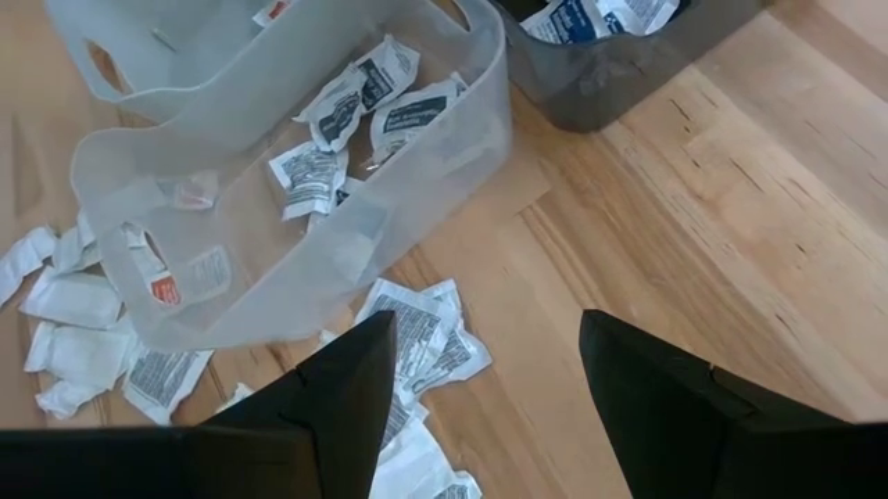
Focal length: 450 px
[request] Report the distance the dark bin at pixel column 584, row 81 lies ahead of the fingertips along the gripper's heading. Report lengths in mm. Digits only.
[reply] 106
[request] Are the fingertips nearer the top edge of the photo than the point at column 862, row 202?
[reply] no
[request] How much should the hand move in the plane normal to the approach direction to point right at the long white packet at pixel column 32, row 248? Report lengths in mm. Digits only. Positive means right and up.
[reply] [-322, -59]
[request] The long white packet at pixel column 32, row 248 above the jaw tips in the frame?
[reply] yes
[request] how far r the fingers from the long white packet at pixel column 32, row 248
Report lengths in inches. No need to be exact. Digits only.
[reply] 15
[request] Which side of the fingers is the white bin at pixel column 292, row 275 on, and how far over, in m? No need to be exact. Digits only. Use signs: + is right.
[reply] -0.08
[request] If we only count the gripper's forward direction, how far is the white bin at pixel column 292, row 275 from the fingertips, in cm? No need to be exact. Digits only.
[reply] 7
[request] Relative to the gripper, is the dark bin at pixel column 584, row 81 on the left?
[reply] no
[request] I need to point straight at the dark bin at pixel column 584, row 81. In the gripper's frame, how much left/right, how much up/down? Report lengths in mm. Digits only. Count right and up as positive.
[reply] [44, 56]
